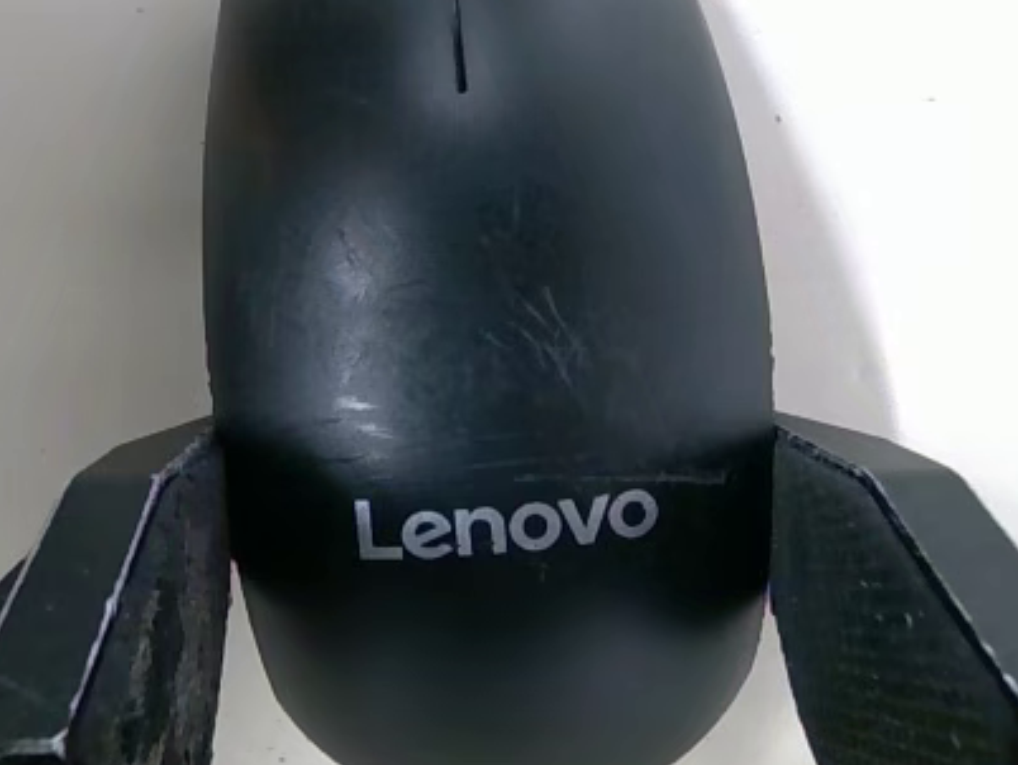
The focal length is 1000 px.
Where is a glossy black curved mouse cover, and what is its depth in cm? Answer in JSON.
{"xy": [490, 310], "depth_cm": 8.6}
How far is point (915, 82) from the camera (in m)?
0.13
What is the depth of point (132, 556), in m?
0.07
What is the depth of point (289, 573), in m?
0.09
